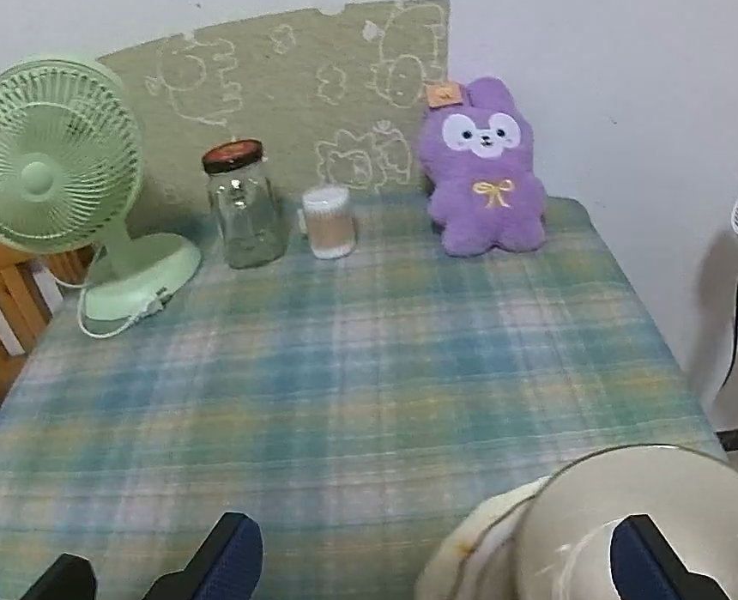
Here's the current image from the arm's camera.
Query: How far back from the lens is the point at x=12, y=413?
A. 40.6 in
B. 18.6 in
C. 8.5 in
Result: B
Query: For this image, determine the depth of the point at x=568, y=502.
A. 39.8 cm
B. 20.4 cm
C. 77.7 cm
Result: B
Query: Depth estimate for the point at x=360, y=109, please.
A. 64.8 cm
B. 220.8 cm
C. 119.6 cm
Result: A
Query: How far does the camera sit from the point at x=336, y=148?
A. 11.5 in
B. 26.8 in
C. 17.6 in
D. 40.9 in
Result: B
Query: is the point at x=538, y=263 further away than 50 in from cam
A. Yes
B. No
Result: B
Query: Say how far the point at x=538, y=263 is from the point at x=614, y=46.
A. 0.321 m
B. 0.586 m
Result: A
